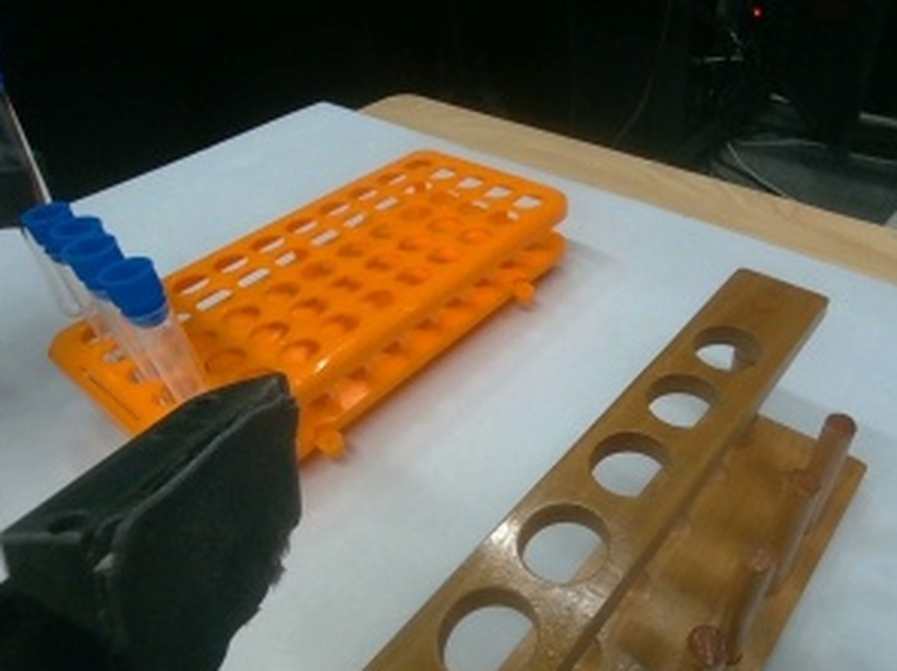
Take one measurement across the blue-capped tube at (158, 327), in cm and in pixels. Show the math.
Real size ≈ 1.7 cm
Opposite edges: (131, 341), (174, 320)
Apparent size = √((174 − 131)² + (341 − 320)²) = 48 px
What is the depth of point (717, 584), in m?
0.227
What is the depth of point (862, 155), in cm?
189.6
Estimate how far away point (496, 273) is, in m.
0.362
